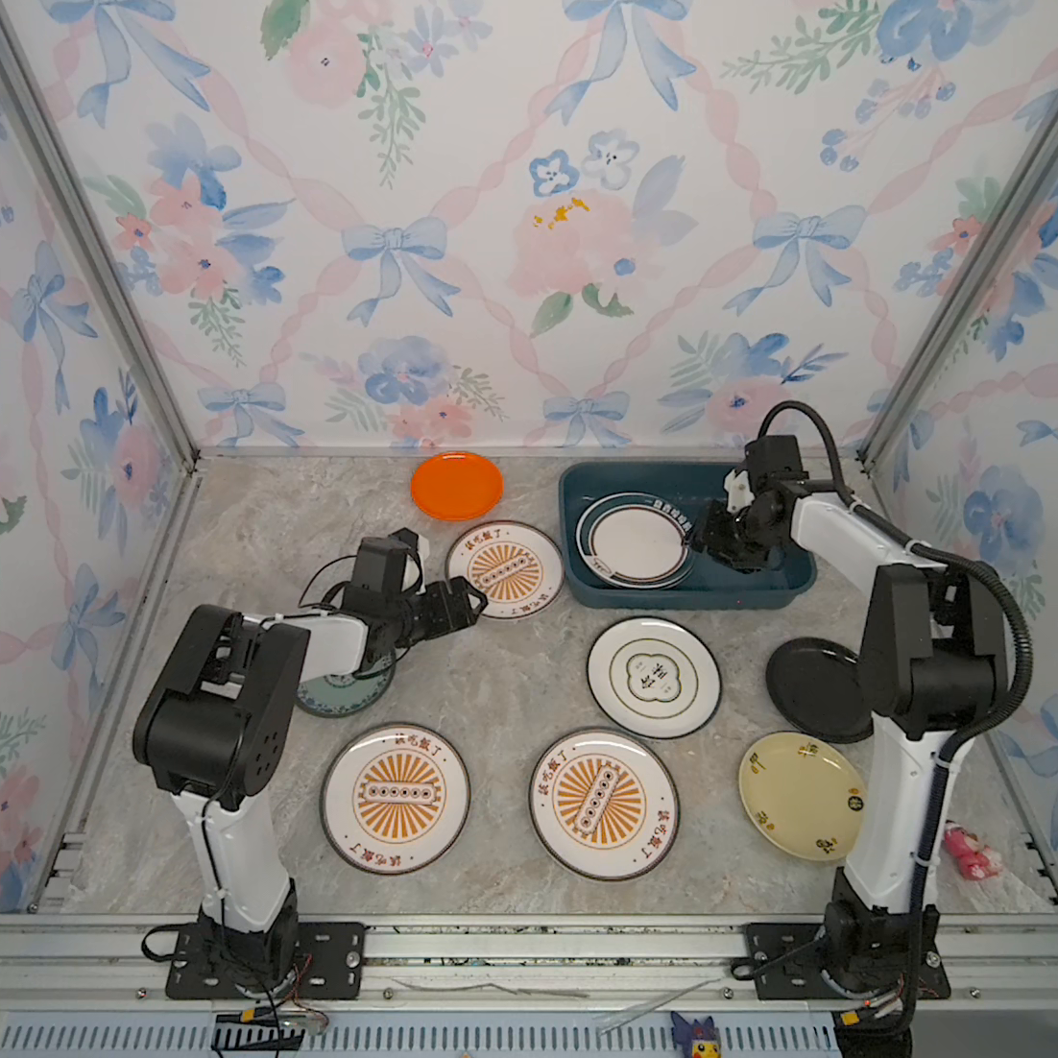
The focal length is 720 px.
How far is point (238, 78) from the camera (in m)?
0.828
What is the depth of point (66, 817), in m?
0.894
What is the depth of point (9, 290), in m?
0.821
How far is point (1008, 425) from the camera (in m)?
0.941
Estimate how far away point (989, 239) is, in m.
0.943
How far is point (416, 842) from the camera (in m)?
0.828
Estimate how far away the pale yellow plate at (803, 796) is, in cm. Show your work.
Edges: (803, 733), (803, 858)
Real size ≈ 15.0 cm
Size in pixels = 858 - 733 = 125 px
Depth = focal length × real size / size in pixels = 720 × 15.0 / 125 = 86.4 cm
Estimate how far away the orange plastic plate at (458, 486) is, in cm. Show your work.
Edges: (411, 486), (504, 486)
Real size ≈ 15.4 cm
Size in pixels = 504 - 411 = 93 px
Depth = focal length × real size / size in pixels = 720 × 15.4 / 93 = 119.2 cm
